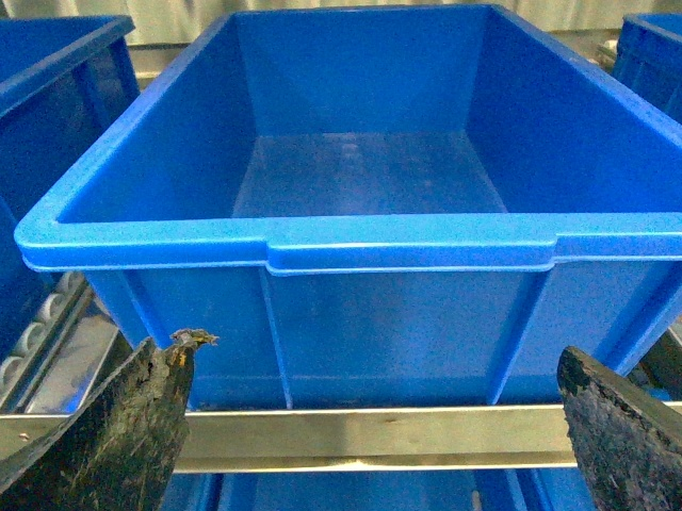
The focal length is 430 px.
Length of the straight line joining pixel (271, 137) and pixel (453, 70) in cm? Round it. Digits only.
27

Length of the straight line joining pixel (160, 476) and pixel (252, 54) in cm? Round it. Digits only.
59

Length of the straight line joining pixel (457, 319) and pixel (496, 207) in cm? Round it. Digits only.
30

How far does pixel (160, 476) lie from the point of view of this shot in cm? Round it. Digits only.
9

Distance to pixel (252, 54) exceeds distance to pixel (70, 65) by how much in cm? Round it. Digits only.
15

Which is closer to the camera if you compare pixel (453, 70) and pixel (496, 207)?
pixel (496, 207)

